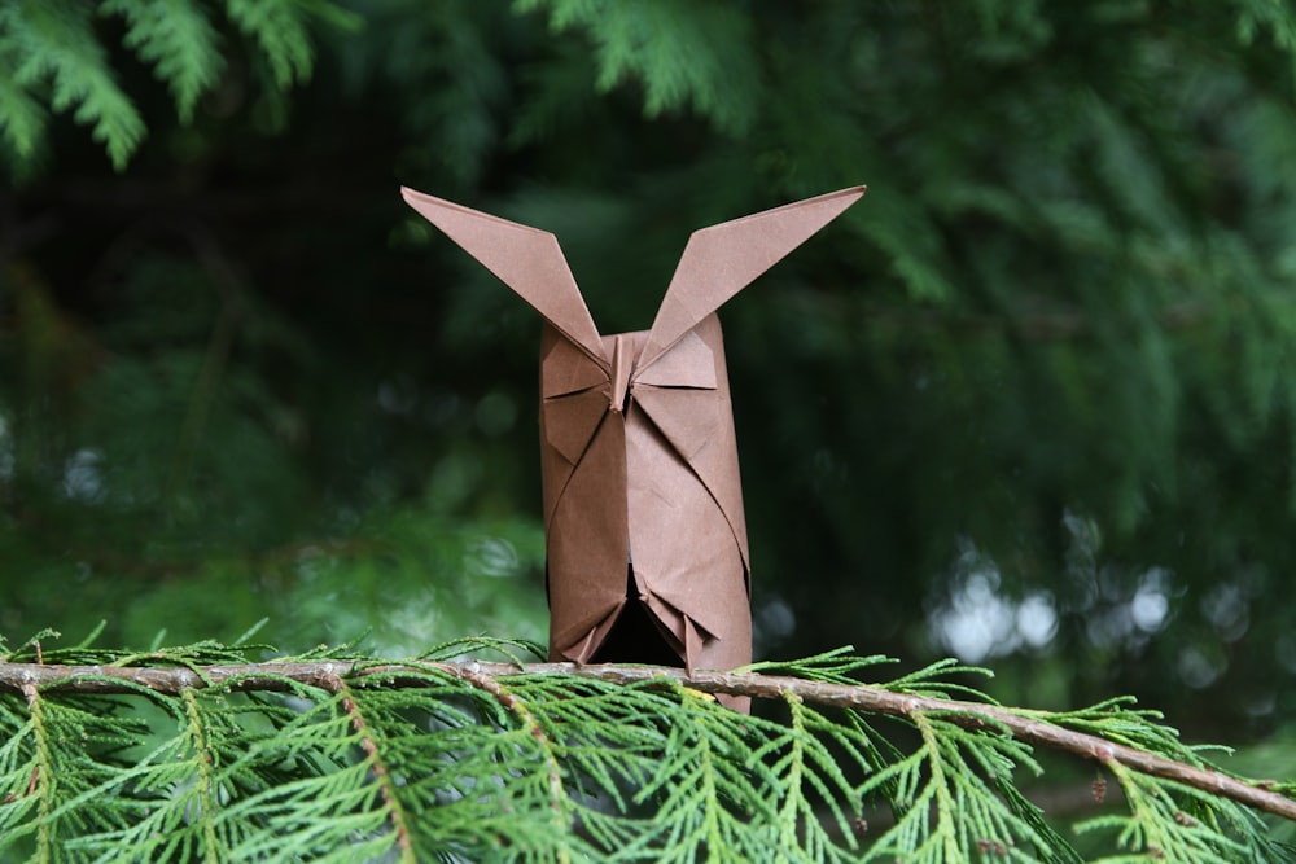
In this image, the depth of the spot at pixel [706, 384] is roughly 38 centimetres.
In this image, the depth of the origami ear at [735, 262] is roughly 38 centimetres.
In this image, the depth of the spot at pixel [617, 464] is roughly 37 centimetres.
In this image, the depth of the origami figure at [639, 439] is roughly 37 centimetres.
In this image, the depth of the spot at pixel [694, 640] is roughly 37 centimetres.
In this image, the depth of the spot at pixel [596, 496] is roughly 38 centimetres.
